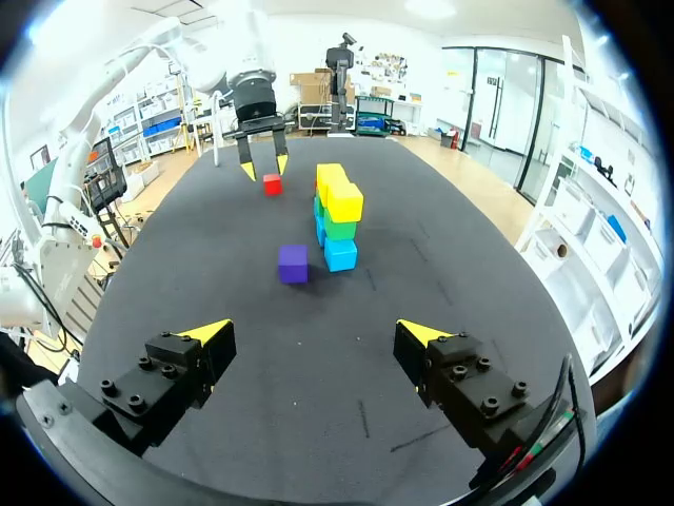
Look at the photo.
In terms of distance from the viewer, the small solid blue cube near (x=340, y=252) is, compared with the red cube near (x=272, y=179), closer.
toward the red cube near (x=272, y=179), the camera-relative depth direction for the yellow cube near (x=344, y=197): farther
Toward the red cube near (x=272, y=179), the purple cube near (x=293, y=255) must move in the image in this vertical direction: up.
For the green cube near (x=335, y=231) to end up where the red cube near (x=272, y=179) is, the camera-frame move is 103 mm to the left, 102 mm up and 138 mm forward.
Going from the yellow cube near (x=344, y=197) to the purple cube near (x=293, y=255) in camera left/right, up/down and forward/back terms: 53 mm to the left, 57 mm down and 21 mm forward.
